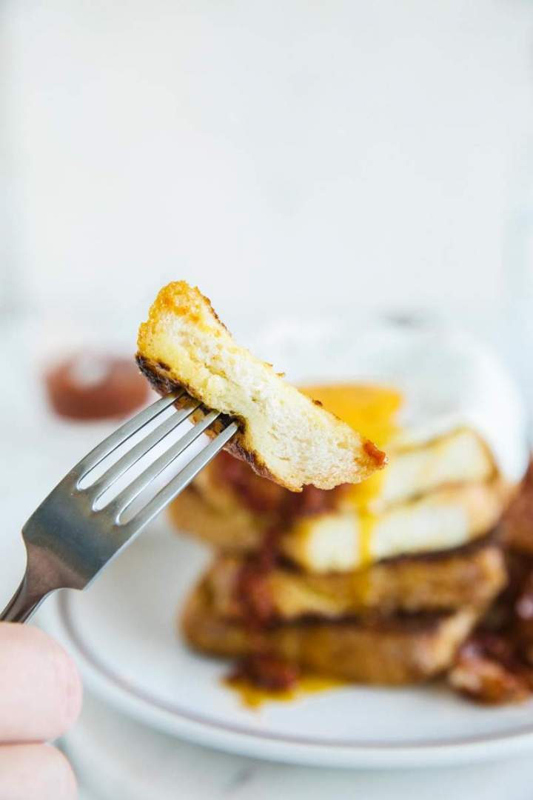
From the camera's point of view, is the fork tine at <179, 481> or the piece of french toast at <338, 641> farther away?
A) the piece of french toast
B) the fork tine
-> A)
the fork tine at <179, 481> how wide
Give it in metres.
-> 0.003 metres
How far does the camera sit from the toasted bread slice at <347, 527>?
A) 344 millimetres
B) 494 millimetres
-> B)
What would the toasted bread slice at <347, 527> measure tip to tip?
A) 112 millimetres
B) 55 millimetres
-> A)
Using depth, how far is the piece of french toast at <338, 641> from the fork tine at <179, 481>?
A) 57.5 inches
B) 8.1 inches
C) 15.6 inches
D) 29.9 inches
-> B)
